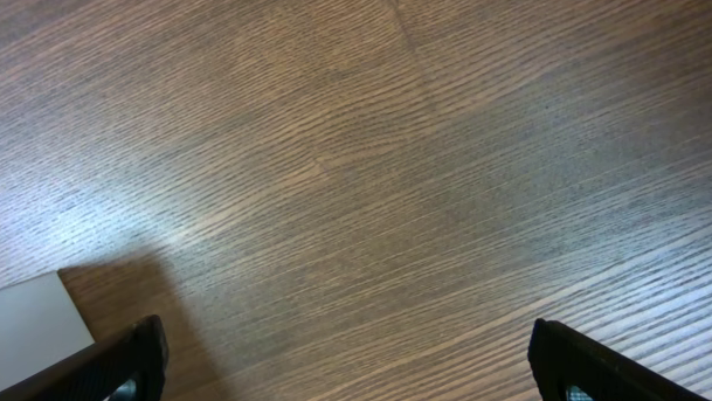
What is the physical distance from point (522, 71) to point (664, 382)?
19.1 cm

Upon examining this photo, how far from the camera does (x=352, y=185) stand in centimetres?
22.4

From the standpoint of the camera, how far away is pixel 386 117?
0.723 ft

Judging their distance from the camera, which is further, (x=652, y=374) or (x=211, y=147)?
(x=211, y=147)

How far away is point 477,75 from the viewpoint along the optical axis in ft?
0.712

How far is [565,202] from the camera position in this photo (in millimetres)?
222

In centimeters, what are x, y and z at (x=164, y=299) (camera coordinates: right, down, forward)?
(-11.8, 6.1, 23.3)

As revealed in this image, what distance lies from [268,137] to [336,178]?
0.153ft

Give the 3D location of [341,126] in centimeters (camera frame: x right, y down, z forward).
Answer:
(-0.8, -4.3, 22.2)

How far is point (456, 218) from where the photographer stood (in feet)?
0.736

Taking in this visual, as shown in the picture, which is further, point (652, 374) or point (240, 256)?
point (240, 256)

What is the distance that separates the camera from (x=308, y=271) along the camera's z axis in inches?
9.03

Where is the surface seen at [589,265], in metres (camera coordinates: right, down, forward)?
(0.140, 0.039, 0.225)

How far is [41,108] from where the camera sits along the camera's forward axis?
225 millimetres

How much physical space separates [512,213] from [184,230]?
0.645 feet

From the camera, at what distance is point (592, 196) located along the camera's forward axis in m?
0.221

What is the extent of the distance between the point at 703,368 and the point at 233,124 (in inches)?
12.54

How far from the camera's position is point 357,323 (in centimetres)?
23.2

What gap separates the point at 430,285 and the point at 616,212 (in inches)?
4.64

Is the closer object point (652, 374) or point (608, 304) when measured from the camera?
point (652, 374)

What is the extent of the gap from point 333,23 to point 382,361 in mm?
204
